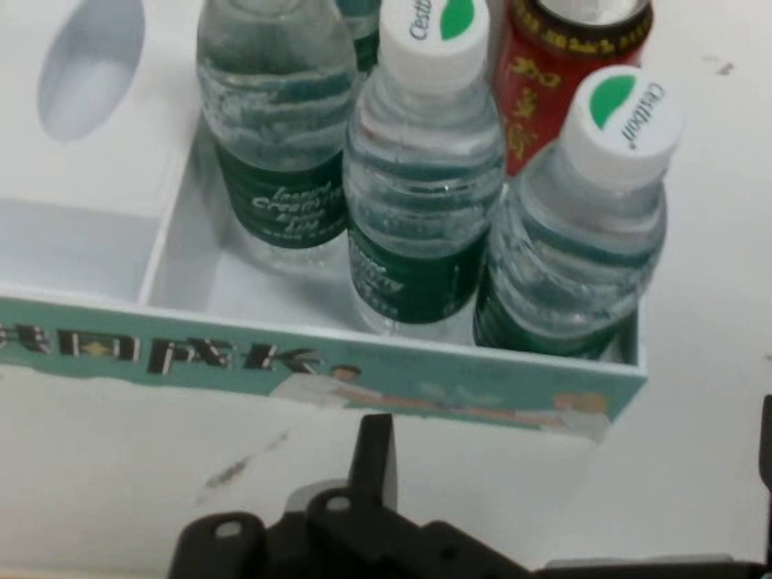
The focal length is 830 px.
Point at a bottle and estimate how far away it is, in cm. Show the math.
Position in the image: (576, 237)
Endpoints: (507, 195), (665, 229)
Apparent size = sqrt((665 - 507)^2 + (229 - 195)^2) = 162 px
True size ≈ 5.2 cm
Distance = focal length * true size / apparent size = 830 * 5.2 / 162 = 26.6 cm
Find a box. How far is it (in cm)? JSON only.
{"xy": [139, 292], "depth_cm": 31.8}
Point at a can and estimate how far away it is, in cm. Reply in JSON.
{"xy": [556, 40], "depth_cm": 34.8}
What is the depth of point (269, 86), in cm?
28.9
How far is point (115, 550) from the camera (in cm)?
35.5
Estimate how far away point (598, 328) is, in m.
0.300
